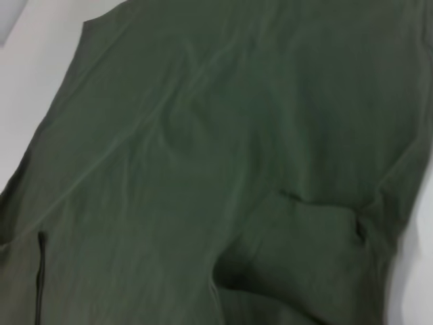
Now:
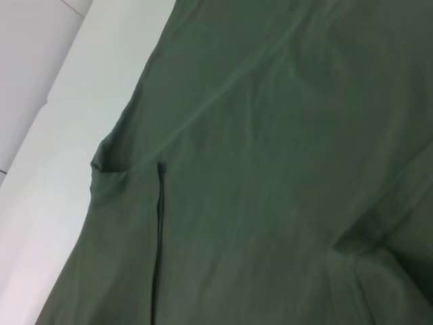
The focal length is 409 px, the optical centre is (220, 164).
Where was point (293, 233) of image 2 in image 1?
[156, 293]
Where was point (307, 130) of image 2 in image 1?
[172, 193]
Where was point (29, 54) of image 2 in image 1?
out of view
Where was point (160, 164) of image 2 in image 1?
[41, 233]
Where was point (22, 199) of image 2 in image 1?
out of view
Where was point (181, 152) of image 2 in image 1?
[62, 220]
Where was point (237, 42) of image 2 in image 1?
[119, 111]
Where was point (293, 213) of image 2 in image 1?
[158, 273]
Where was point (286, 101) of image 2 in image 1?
[156, 166]
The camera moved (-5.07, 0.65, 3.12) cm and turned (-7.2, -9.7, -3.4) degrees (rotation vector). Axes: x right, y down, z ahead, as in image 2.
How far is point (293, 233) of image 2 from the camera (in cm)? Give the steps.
Match in image 1: (156, 293)
Lens distortion: small
With the camera's turn undone = (156, 293) rotated by (7.2, 9.7, 3.4) degrees = (221, 235)
Parallax in x = 221 - 293 = -72 px
Pixels from centre = 221 - 220 = 1 px
Depth = (focal length * move right - pixels from centre * move ahead) / parallax = (409 * (-5.07) - 1 * 3.12) / (-72) = (-2073.63 - 3.12) / (-72) = -2076.75 / (-72) = 28.8 cm
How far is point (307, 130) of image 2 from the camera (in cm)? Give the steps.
Match in image 1: (172, 193)
Lens distortion: small
With the camera's turn undone = (172, 193) rotated by (7.2, 9.7, 3.4) degrees = (241, 141)
Parallax in x = 241 - 307 = -66 px
Pixels from centre = 241 - 220 = 21 px
Depth = (focal length * move right - pixels from centre * move ahead) / parallax = (409 * (-5.07) - 21 * 3.12) / (-66) = (-2073.63 - 65.52) / (-66) = -2139.15 / (-66) = 32.4 cm
